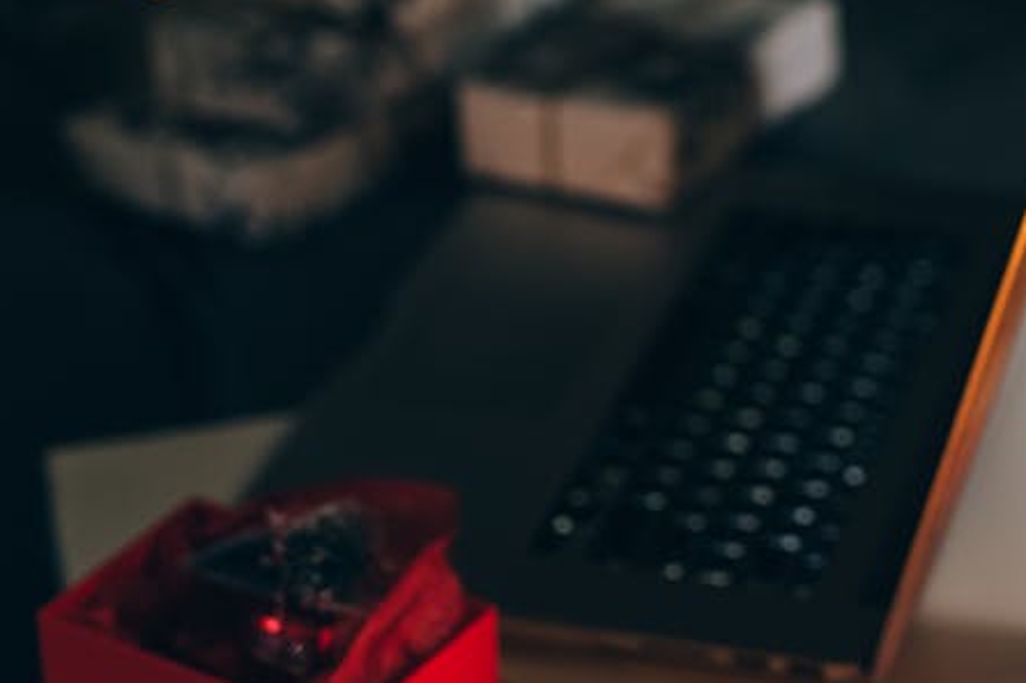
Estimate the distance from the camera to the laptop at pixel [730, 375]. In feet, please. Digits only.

5.0

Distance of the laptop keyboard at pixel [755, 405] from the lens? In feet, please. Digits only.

4.9

